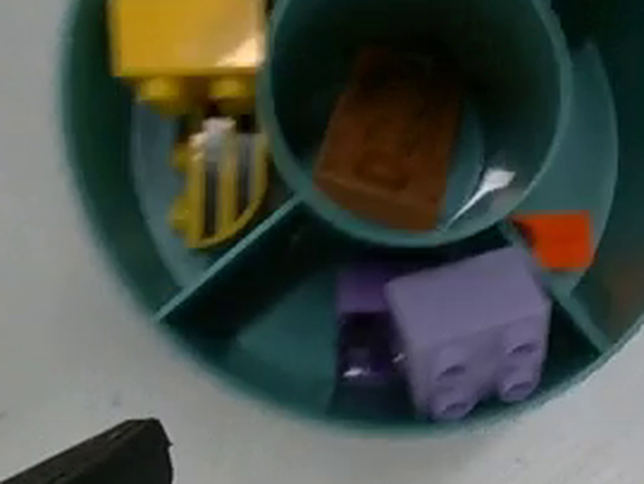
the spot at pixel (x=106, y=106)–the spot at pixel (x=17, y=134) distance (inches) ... 3.1
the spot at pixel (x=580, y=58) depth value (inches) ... 11.0
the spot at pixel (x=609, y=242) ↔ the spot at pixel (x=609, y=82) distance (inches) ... 1.9
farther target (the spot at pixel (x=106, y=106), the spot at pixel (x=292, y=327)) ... spot at pixel (x=292, y=327)
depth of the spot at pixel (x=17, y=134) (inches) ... 12.0
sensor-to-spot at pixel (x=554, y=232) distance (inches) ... 10.5
